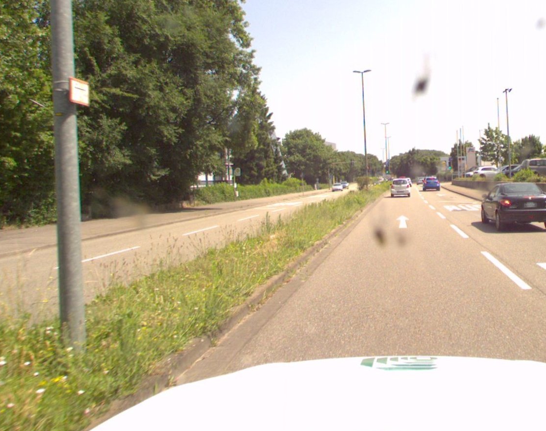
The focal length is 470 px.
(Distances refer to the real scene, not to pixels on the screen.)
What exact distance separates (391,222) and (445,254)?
7.45 meters

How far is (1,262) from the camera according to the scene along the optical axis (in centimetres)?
1372

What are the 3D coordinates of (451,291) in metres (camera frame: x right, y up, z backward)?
(2.39, -1.02, -6.04)

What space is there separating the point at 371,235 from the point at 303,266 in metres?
4.72

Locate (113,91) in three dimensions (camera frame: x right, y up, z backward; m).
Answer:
(-6.79, 5.58, -23.42)

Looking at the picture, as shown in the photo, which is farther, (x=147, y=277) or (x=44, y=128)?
(x=44, y=128)

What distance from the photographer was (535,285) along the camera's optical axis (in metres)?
5.95

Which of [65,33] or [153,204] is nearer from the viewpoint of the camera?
[65,33]

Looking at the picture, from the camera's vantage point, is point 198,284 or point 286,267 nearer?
point 198,284

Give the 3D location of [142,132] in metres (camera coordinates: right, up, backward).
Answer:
(-6.70, 4.57, -28.32)

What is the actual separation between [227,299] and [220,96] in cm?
2629

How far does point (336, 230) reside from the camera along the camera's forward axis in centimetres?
1358

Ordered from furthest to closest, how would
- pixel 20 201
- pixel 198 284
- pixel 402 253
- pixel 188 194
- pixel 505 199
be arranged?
pixel 188 194, pixel 20 201, pixel 505 199, pixel 402 253, pixel 198 284

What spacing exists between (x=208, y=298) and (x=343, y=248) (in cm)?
539

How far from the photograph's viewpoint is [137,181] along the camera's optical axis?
31.5m

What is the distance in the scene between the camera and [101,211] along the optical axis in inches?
1111

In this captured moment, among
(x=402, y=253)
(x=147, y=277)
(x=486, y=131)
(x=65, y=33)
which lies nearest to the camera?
(x=65, y=33)

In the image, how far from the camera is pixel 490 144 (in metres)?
69.1

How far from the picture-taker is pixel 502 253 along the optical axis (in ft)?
28.6

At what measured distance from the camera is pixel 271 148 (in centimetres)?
8100

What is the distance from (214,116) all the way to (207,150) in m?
2.49

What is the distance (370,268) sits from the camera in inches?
315

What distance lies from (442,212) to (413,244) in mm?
10598
